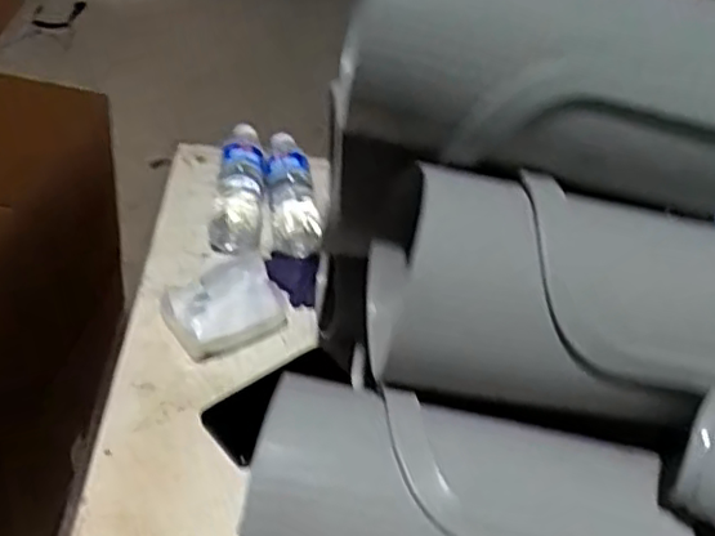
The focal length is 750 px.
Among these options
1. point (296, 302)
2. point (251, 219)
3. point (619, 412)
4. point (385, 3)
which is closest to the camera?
point (385, 3)

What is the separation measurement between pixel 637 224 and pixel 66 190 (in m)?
0.917

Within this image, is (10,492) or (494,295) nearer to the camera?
(494,295)

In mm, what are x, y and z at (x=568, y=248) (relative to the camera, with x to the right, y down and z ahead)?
(147, -14, 531)

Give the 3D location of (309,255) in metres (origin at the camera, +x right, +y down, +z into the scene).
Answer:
(-0.059, -0.015, 0.925)

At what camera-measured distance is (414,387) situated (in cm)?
54.8

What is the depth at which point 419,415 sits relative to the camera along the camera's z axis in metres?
0.551

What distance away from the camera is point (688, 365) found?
52.4cm

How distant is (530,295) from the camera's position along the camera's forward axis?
51.5 centimetres

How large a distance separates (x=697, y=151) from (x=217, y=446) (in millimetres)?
502

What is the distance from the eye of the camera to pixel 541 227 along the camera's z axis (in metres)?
0.522

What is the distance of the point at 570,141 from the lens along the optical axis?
1.712ft

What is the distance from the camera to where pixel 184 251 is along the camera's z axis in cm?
96.9

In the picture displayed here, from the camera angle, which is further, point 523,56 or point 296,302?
point 296,302

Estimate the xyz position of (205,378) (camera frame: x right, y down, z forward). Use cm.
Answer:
(-16.7, 12.1, 81.4)

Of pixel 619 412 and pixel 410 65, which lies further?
pixel 619 412

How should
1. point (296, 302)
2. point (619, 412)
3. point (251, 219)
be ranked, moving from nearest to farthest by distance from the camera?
point (619, 412), point (296, 302), point (251, 219)

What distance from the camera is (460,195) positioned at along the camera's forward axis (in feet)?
1.684

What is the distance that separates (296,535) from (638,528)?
0.231m

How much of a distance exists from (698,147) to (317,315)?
0.486 meters

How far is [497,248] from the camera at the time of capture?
20.03 inches

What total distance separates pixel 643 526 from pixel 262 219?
2.033 feet

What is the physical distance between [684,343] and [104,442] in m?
0.541
